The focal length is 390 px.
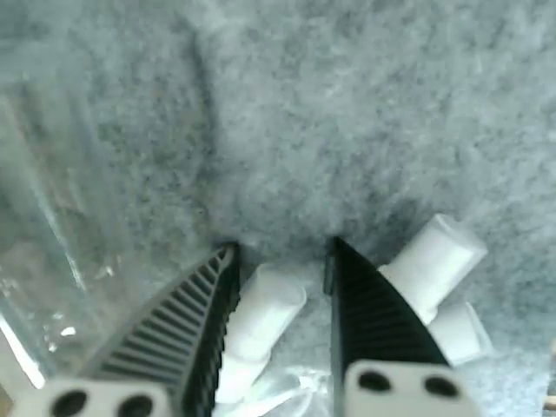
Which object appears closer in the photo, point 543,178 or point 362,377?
point 362,377

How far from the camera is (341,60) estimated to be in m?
0.101

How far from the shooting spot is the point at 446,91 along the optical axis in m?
0.109

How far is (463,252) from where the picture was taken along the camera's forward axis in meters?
0.113

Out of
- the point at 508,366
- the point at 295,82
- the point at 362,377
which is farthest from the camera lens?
the point at 508,366

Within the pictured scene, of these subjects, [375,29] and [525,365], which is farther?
[525,365]

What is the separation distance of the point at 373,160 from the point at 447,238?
31 mm

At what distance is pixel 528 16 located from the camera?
10.3cm

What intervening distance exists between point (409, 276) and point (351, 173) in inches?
1.41

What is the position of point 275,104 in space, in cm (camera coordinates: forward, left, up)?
(10.4, 0.0, 2.9)

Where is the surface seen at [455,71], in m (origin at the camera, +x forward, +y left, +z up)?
(0.106, -0.049, 0.038)

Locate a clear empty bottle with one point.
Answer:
(43, 218)

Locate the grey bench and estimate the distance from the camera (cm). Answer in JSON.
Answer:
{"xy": [347, 104], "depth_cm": 10.7}

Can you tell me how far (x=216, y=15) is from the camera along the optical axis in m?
0.091

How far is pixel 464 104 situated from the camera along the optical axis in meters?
0.112

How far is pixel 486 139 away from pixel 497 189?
0.020 m

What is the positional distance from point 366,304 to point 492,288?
0.261ft

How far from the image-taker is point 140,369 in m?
0.083

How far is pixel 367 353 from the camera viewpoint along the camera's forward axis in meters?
0.085
